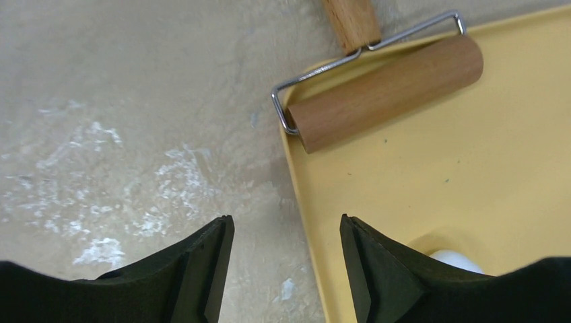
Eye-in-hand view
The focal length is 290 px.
[request] quick check: the wooden rolling pin left or right of the tool tip
[reply] right
[request] With respect to the gripper, is the yellow tray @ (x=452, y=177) located on the left or on the right?
[reply] right
[request] After going 7 cm forward, am I still short of the yellow tray?
[reply] no
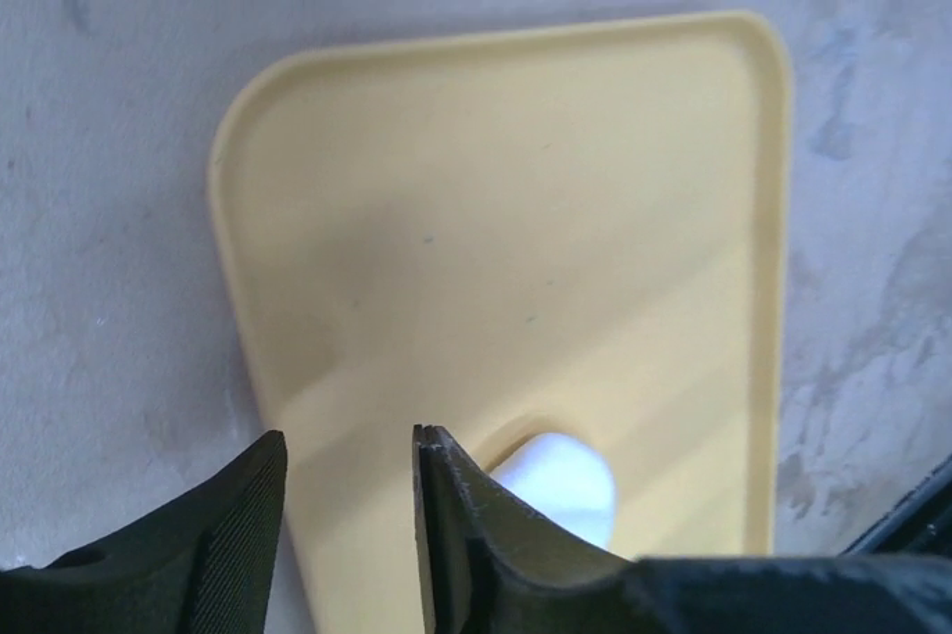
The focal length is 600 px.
[request] quick check: the white dough left or right of the tool tip
[reply] right
[request] With respect to the gripper, is the yellow tray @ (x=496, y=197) located on the left or on the right?
[reply] right
[request] After going 1.6 cm forward, am I still short of the white dough?
[reply] yes
